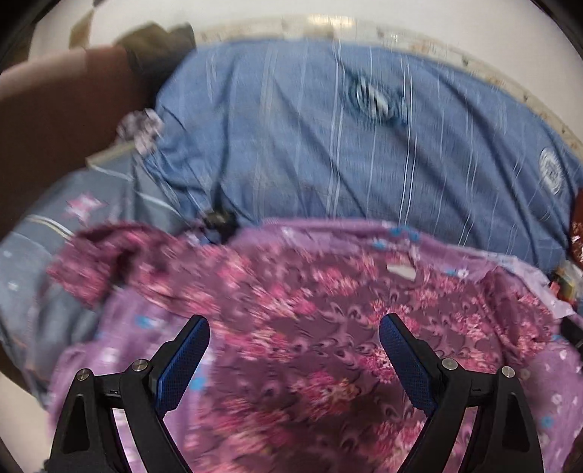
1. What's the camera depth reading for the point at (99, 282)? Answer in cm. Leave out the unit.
27.7
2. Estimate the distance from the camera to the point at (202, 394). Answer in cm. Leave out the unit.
20.2
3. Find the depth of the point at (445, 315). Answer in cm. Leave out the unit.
30.3
